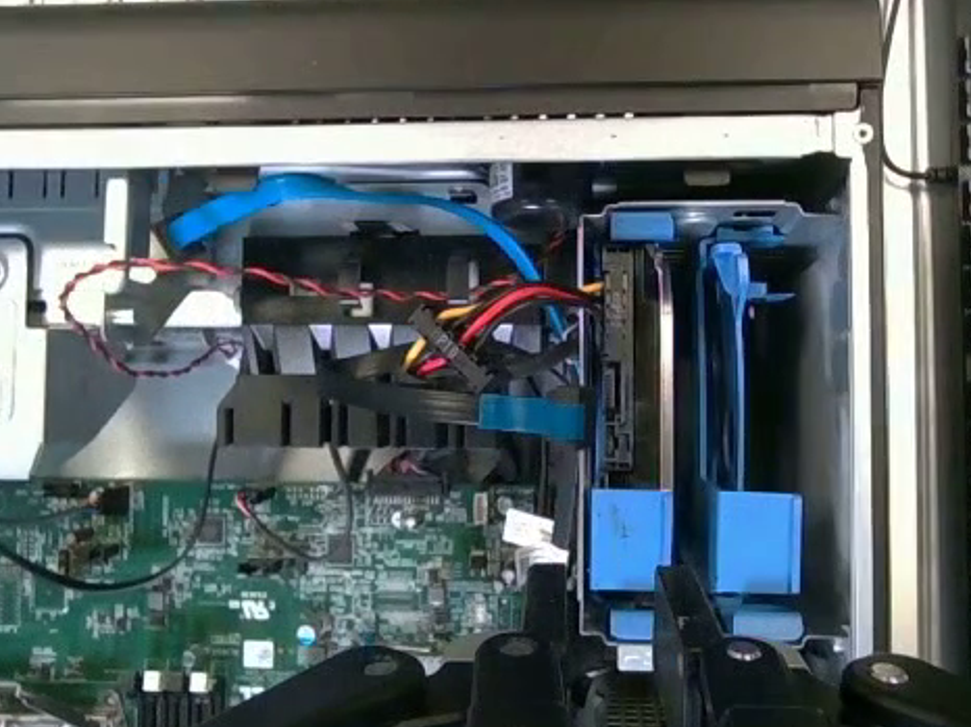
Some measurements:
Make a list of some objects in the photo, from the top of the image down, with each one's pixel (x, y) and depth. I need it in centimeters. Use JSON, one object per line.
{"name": "blue flat cable", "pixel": [198, 223], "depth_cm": 23.1}
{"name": "red twisted wire", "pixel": [90, 336], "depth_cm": 25.6}

